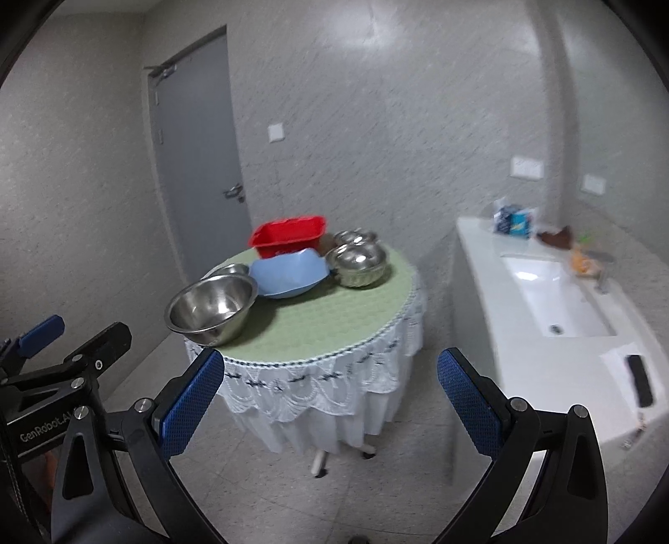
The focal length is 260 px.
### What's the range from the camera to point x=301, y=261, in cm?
~60.2 cm

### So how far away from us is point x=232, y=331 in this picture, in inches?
~16.4 in

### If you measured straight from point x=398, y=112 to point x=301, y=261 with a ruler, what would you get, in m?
~0.865 m

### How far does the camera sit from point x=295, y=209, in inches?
~53.5 in

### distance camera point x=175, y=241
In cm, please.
~191.3 cm

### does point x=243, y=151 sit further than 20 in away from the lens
Yes

